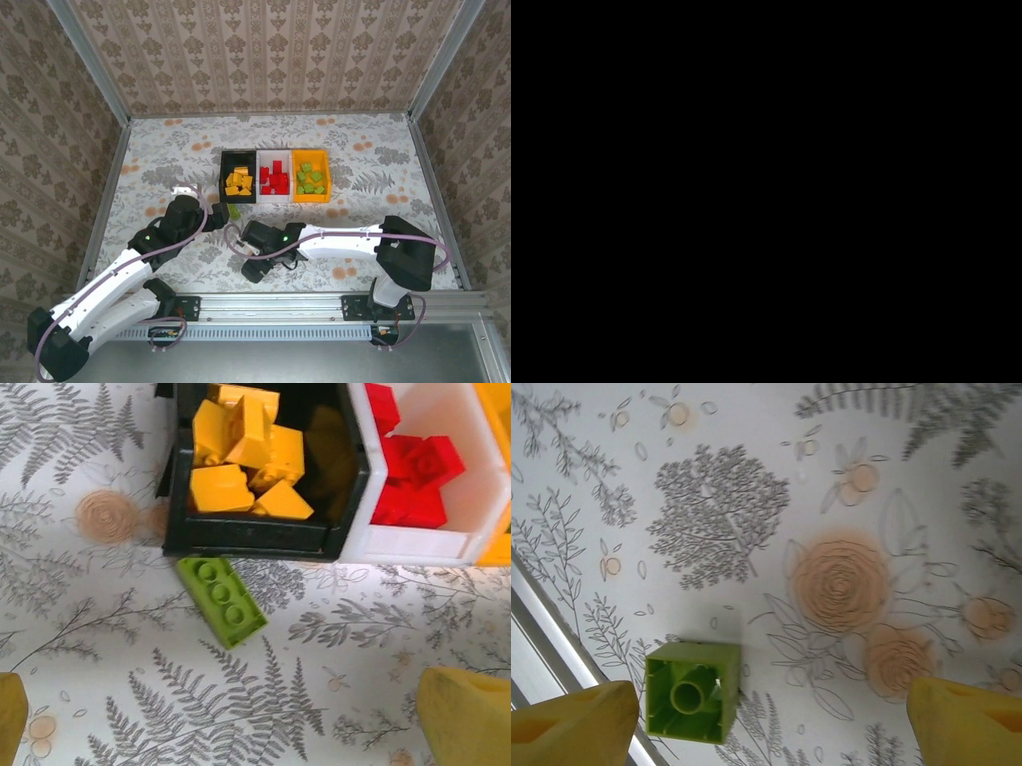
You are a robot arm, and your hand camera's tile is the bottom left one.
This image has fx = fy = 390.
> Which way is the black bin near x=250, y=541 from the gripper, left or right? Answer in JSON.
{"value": "right"}
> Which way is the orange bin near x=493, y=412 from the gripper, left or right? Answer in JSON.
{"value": "right"}
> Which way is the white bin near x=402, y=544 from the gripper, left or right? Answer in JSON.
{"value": "right"}
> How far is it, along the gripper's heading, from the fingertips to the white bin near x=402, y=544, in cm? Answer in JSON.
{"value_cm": 18.0}
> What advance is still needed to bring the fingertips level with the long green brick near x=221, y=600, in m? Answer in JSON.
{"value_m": 0.143}
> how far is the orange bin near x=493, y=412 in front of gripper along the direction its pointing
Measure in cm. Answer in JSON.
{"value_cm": 24.6}
